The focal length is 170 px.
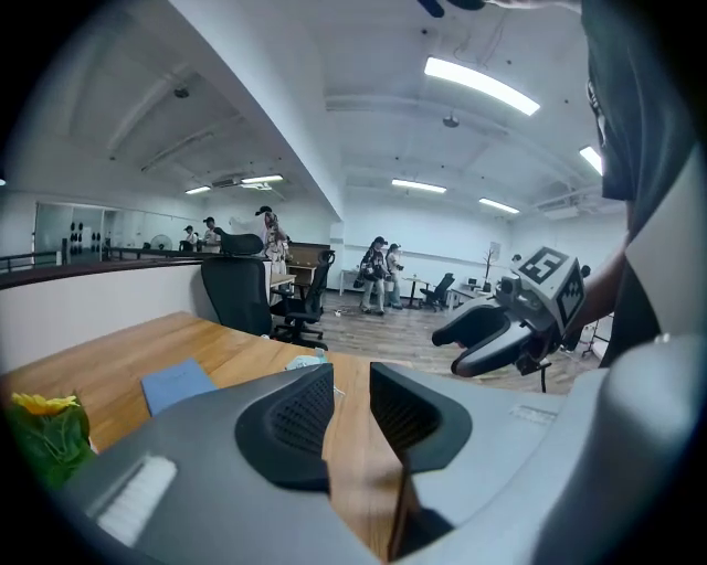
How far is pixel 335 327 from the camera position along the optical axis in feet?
8.290

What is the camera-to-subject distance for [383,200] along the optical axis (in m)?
4.260

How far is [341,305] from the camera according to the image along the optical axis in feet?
12.132

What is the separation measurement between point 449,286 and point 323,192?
3.784m

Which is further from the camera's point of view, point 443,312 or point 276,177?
point 443,312

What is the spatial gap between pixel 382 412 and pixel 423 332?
9.643 feet

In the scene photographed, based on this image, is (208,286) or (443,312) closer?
(208,286)

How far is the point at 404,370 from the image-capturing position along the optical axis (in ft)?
0.288

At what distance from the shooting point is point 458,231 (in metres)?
4.265

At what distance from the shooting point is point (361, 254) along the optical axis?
175.64 inches

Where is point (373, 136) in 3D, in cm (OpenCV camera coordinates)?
(41.5, -273.0, 260.5)

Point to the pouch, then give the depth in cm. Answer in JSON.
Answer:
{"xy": [304, 361], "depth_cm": 31.4}

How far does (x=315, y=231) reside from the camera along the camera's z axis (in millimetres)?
4429

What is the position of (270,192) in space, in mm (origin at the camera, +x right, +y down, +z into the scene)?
(-2387, -2510, 4253)

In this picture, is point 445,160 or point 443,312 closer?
point 445,160

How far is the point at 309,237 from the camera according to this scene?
14.606ft

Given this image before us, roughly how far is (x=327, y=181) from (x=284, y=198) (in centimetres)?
228.0

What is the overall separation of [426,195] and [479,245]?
2.239m
